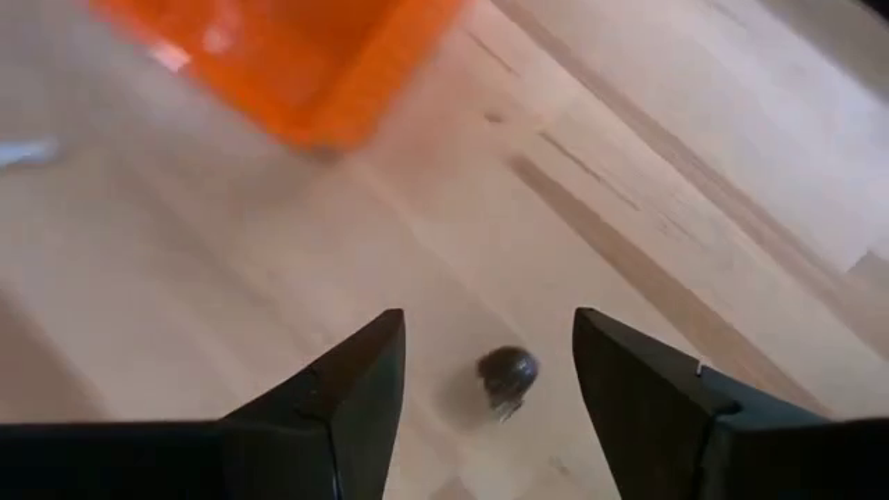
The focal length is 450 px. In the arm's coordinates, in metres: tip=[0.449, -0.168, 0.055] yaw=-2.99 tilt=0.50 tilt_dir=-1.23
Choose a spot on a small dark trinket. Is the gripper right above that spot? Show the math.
Small dark trinket: pixel (507, 374)
Going straight down, the gripper lands at: (497, 319)
Gap right in the image ≈ 0.004 m
Gap up in the image ≈ -0.020 m
Image right, in the arm's axes = (cos(yaw), sin(yaw)) = (cos(-2.99), sin(-2.99)) = (-0.989, -0.151)
Image up, in the arm's axes = (-sin(yaw), cos(yaw)) = (0.151, -0.989)
Move = gap right * image right + gap up * image up = 0.004 * (-0.989, -0.151) + (-0.020) * (0.151, -0.989) = (-0.007, 0.019) m
Goal = tip + move = (0.449, -0.168) + (-0.007, 0.019) = (0.442, -0.149) m
Distance to move = sqrt((-0.007)^2 + 0.019^2) = 0.02025 m
Lined up (within 0.02 m)? 0.02025 >= 0.02, so no
